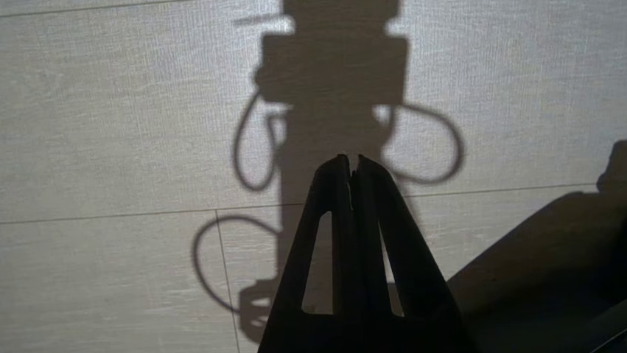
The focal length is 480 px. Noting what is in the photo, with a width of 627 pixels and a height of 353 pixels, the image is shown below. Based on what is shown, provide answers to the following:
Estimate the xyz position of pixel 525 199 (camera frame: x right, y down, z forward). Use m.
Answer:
(0.211, 0.023, 0.478)

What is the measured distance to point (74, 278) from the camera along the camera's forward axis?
512 mm

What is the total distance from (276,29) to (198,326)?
0.33m

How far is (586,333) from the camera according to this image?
32.9cm

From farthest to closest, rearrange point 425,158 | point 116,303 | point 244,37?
point 116,303 → point 425,158 → point 244,37

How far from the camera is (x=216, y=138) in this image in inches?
18.05

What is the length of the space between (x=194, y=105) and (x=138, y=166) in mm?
85

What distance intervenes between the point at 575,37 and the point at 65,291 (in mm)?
567

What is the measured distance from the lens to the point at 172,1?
1.375 ft

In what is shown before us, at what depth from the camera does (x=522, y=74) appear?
0.44m

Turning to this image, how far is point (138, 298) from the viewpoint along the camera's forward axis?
51.8cm

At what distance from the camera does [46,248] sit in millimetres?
500

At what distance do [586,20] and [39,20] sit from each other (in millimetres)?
481

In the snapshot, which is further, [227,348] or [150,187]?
[227,348]

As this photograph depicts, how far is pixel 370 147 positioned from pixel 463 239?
140 mm

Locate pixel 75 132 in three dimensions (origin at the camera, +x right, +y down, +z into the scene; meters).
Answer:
(-0.228, -0.042, 0.458)

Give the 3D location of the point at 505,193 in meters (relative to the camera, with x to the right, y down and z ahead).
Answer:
(0.189, 0.017, 0.476)

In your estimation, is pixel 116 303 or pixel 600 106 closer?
pixel 600 106

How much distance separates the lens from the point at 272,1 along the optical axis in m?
0.42

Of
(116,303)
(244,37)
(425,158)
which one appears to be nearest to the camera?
(244,37)

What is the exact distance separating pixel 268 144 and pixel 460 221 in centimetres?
20.8

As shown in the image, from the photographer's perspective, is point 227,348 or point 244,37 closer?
point 244,37

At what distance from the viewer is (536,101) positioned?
44.6 cm
